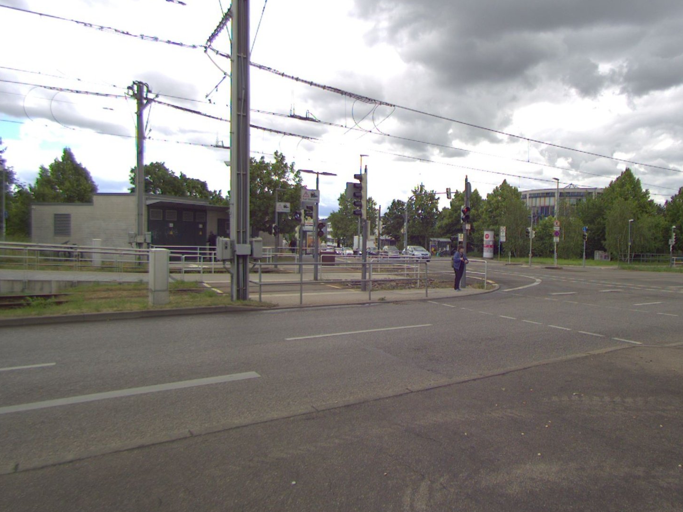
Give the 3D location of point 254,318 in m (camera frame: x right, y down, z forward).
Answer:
(-1.64, 1.15, 9.13)

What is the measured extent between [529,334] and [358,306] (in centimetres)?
420

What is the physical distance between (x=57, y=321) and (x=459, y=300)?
878cm

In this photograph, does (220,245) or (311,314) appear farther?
(220,245)

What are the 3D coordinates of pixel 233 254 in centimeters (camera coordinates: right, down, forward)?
(-254, -4, 1137)

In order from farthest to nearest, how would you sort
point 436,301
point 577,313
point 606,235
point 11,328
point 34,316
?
1. point 606,235
2. point 436,301
3. point 577,313
4. point 34,316
5. point 11,328

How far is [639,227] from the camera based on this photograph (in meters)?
51.1

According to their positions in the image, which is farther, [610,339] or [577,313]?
[577,313]

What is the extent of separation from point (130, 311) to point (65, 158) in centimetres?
4059

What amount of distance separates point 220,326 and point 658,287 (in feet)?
54.4

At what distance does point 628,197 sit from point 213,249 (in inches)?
2538

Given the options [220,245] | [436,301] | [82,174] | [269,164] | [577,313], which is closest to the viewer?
[577,313]

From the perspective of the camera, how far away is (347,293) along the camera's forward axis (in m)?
13.3

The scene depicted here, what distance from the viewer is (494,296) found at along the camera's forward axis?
43.0ft

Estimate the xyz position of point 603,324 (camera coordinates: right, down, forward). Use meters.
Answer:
(5.09, 1.29, 8.59)

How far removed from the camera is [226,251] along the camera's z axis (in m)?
11.3

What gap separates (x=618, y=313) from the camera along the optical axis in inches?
395

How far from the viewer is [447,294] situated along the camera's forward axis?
13.6 m

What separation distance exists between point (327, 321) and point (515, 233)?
57560mm

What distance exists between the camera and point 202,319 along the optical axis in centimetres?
892

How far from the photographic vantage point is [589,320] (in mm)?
8998

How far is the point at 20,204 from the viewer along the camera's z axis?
116ft

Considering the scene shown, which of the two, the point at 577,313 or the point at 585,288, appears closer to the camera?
the point at 577,313
